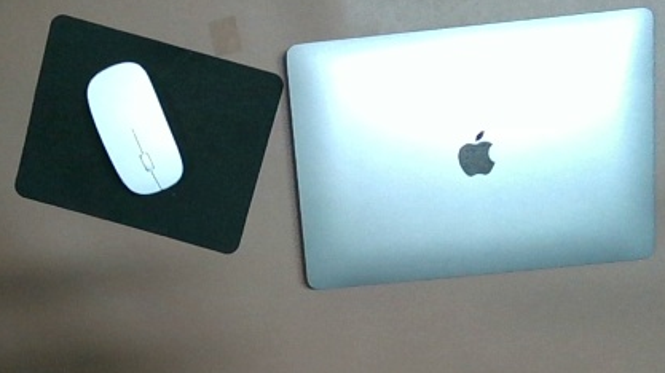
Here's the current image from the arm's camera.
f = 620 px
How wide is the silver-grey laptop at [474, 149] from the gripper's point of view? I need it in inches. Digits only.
8.1

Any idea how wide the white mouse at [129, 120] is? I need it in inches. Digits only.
2.2

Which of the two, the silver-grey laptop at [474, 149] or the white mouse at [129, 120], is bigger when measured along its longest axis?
silver-grey laptop

